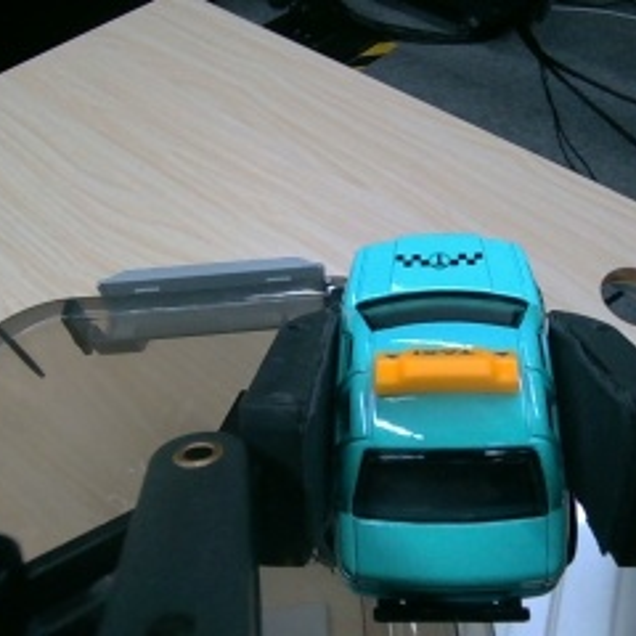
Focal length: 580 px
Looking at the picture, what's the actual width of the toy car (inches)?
1.3 in
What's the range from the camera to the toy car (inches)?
3.2 in
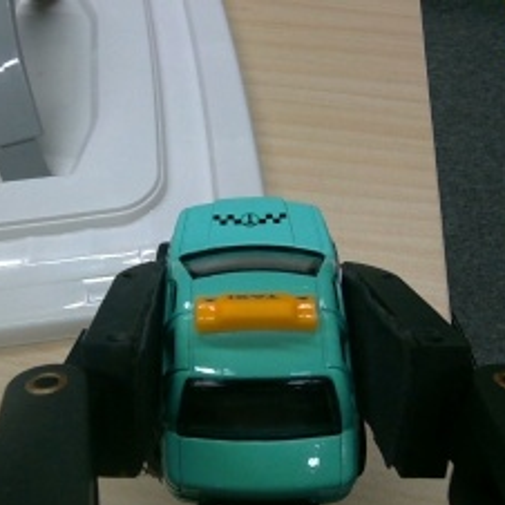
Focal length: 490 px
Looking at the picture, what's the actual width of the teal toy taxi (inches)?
1.3 in
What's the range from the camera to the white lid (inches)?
6.9 in
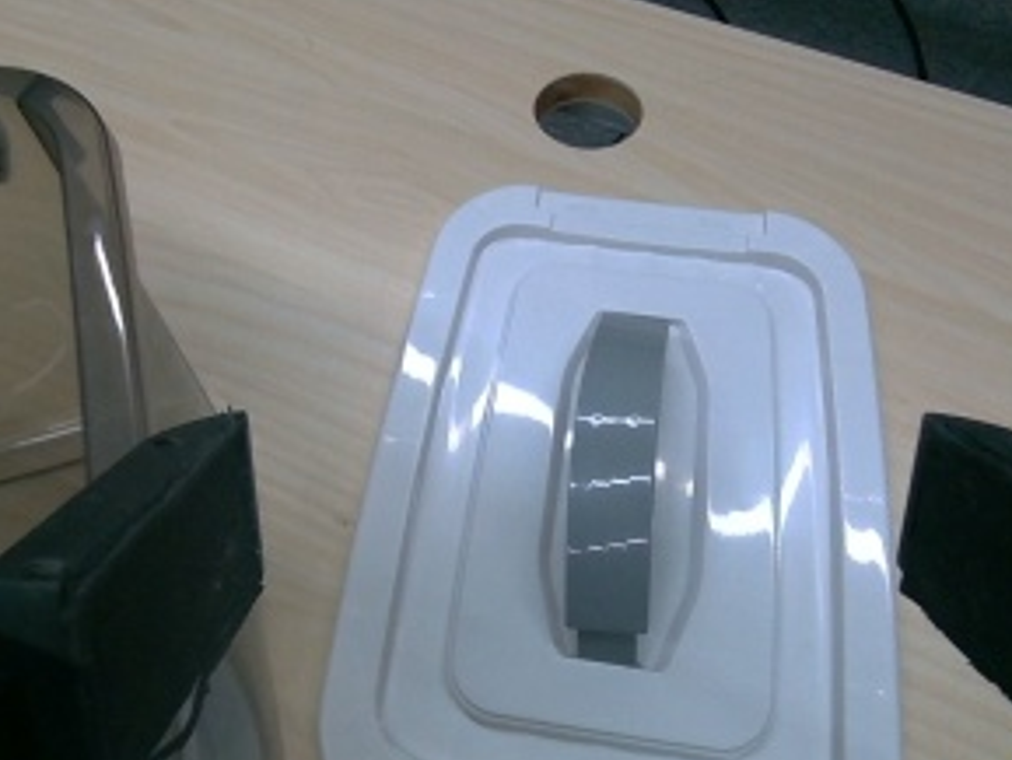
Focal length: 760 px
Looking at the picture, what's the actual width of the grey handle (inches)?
0.9 in
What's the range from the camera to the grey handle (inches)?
8.5 in
